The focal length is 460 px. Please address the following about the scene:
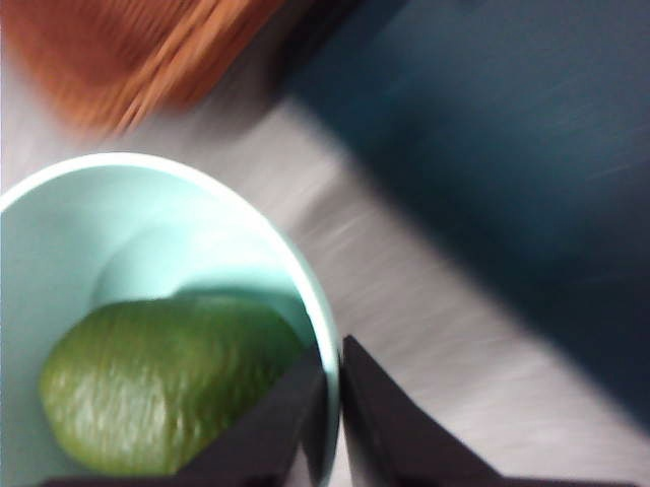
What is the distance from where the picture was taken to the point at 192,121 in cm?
25.2

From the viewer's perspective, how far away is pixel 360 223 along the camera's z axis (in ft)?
0.741

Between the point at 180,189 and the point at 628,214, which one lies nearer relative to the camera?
the point at 180,189

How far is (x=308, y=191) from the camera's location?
234 mm

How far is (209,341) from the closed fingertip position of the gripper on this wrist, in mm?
35

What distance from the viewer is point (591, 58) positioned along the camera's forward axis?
0.201 m

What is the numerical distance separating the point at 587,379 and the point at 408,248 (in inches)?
3.71

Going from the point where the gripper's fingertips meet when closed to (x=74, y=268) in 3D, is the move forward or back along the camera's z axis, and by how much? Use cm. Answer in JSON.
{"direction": "forward", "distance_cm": 2.7}

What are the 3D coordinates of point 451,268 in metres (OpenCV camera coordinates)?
(0.055, 0.012, 0.214)

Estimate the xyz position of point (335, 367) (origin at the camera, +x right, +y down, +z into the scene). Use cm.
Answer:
(0.1, 2.8, 10.1)

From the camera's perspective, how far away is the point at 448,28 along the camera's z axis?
21.7 centimetres

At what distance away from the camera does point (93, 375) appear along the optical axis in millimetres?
123

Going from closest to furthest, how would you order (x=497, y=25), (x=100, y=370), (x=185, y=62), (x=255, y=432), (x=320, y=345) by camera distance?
(x=255, y=432) < (x=320, y=345) < (x=100, y=370) < (x=185, y=62) < (x=497, y=25)

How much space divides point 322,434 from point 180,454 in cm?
4.1

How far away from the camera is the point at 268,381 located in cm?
12.6

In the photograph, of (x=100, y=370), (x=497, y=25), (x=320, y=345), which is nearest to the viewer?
(x=320, y=345)

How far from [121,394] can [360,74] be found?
17.6 centimetres

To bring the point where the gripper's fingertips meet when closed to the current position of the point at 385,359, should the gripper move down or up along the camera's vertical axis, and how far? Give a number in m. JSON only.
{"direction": "down", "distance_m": 0.027}

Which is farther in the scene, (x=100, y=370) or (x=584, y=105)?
(x=584, y=105)

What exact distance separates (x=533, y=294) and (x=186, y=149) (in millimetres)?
191

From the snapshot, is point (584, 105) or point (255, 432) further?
point (584, 105)

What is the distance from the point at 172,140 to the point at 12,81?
124 mm

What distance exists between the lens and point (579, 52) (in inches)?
7.96

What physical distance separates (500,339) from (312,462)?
0.457 ft

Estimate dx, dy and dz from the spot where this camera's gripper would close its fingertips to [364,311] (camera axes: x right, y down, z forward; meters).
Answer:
(0.014, 0.005, 0.100)

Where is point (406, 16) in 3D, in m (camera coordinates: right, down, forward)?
(0.036, -0.109, 0.223)

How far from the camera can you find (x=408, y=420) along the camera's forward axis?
3.16 inches
